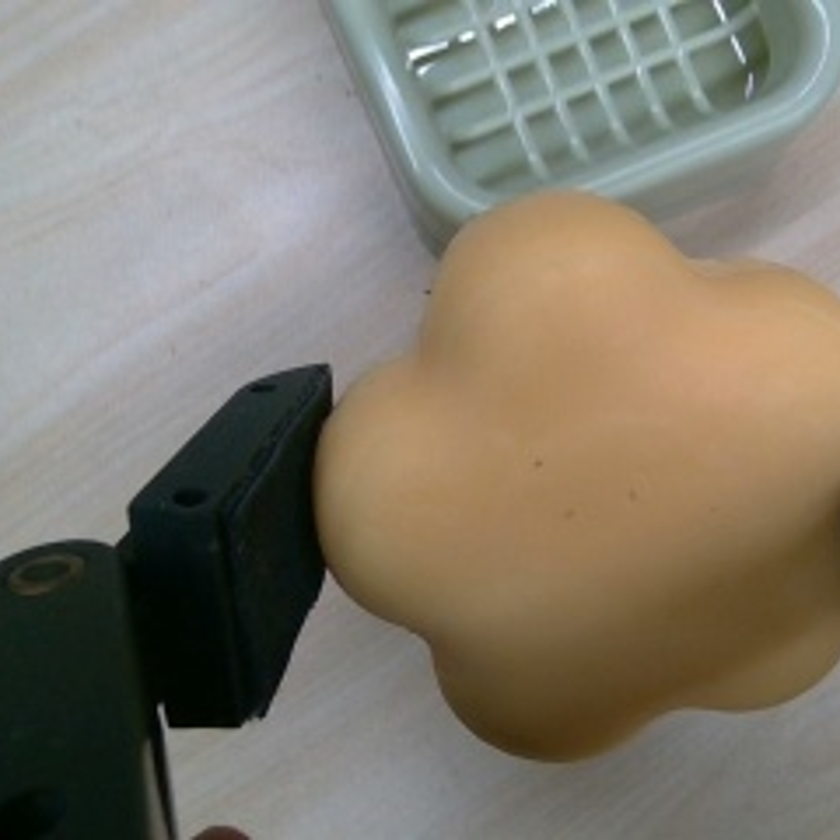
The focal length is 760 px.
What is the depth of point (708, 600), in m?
0.082
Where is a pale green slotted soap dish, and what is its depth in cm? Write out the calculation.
Location: (628, 99)
Opposite edges: (376, 124), (803, 124)
Size in pixels = 803 - 376 = 427 px
Actual size ≈ 7.6 cm
Depth = focal length × actual size / size in pixels = 760 × 7.6 / 427 = 13.5 cm
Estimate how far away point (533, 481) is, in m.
0.078
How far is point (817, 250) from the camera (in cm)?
16.8
